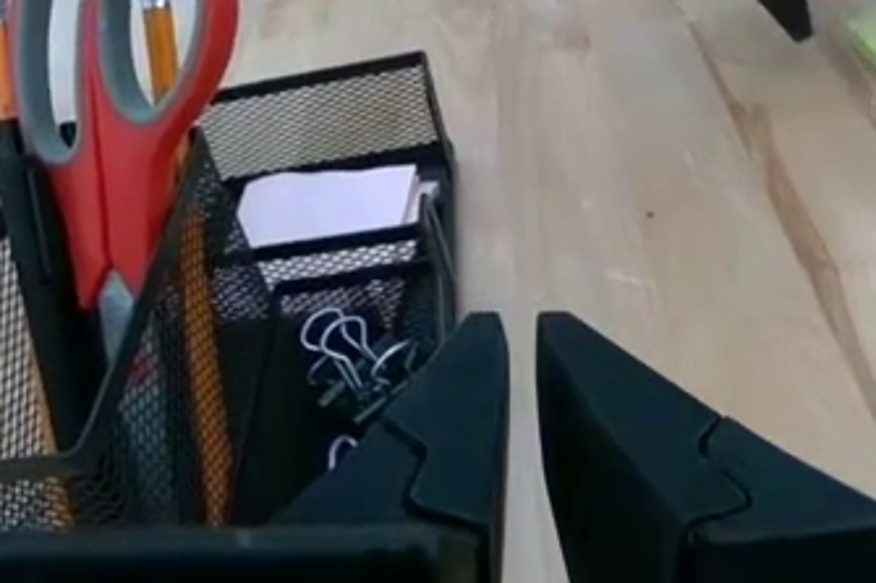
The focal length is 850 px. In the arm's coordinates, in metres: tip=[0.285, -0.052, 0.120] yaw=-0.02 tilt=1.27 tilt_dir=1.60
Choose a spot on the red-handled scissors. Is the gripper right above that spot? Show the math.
Red-handled scissors: at (108, 171)
Spot straight below the gripper: below the image
Offset right in the image ≈ -0.089 m
Offset up in the image ≈ 0.083 m
Image right, in the arm's axes = (cos(yaw), sin(yaw)) = (cos(-0.02), sin(-0.02)) = (1.000, -0.020)
Image up, in the arm's axes = (-sin(yaw), cos(yaw)) = (0.020, 1.000)
Move = offset right * image right + offset up * image up = -0.089 * (1.000, -0.020) + 0.083 * (0.020, 1.000) = (-0.087, 0.085) m
Target = tip + move = (0.285, -0.052) + (-0.087, 0.085) = (0.198, 0.033) m
Length of the move = sqrt((-0.087)^2 + 0.085^2) = 0.122 m
Lined up (within 0.02 m)? 0.122 >= 0.02, so no
